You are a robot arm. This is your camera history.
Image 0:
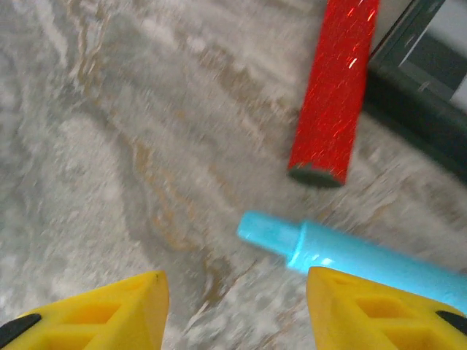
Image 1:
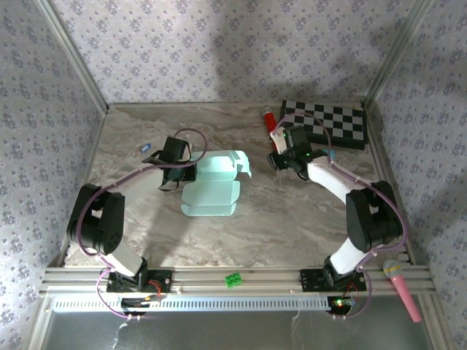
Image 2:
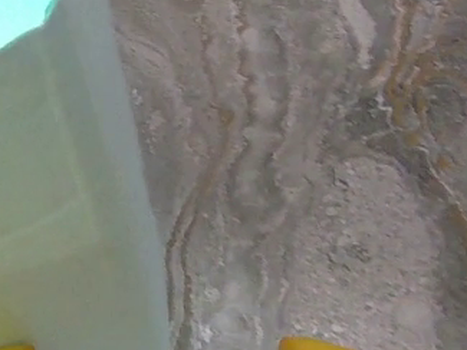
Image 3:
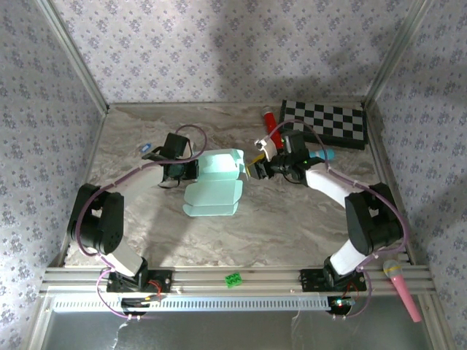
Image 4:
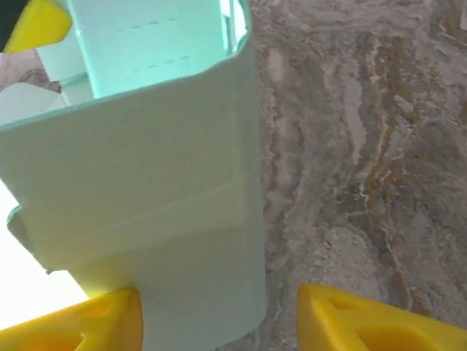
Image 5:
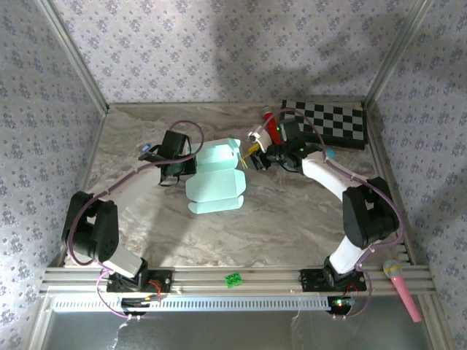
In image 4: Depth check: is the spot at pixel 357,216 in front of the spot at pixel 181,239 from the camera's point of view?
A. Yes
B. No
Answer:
B
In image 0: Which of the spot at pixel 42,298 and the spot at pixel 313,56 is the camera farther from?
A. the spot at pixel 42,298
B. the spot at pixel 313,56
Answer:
B
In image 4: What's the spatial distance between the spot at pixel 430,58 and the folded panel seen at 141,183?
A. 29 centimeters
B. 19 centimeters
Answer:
A
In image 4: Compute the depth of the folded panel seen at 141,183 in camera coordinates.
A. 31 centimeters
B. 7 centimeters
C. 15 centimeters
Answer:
B
